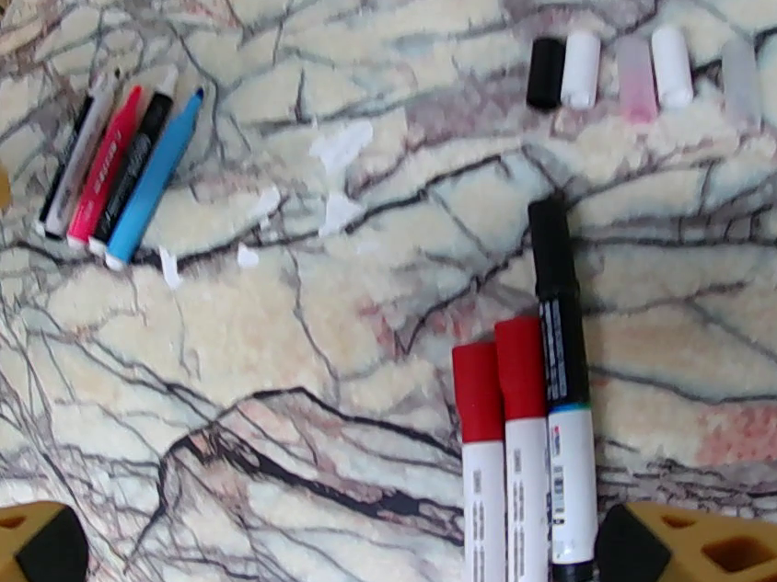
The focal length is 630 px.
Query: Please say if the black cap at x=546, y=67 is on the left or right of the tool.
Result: right
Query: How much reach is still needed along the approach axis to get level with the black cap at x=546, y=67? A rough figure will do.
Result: 19 centimeters
